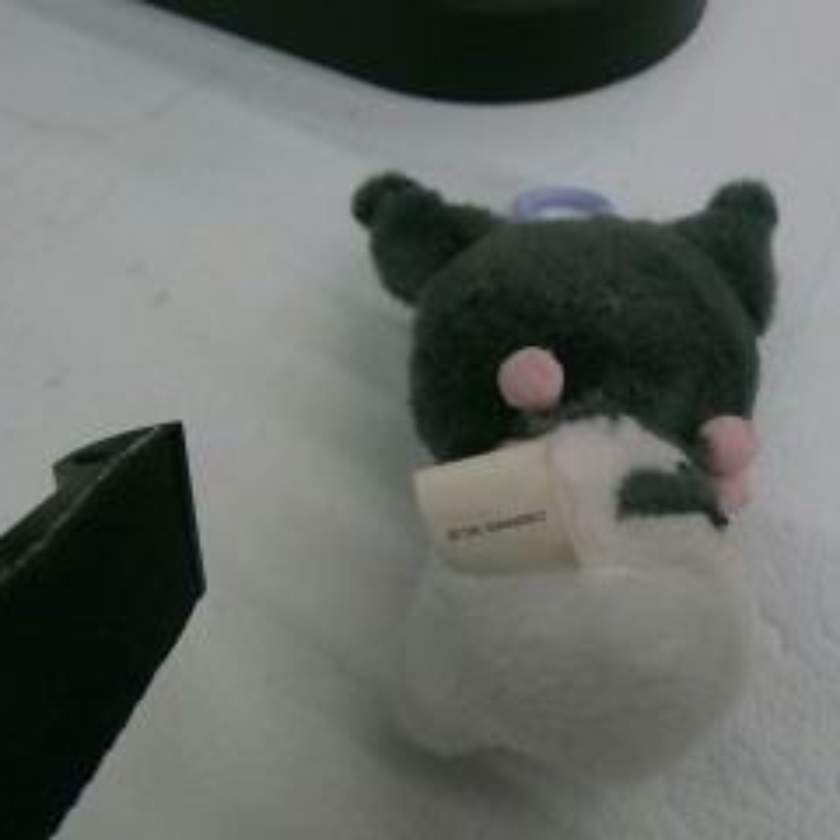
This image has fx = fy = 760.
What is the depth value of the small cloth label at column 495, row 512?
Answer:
0.095 meters
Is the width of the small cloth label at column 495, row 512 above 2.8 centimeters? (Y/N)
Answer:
N
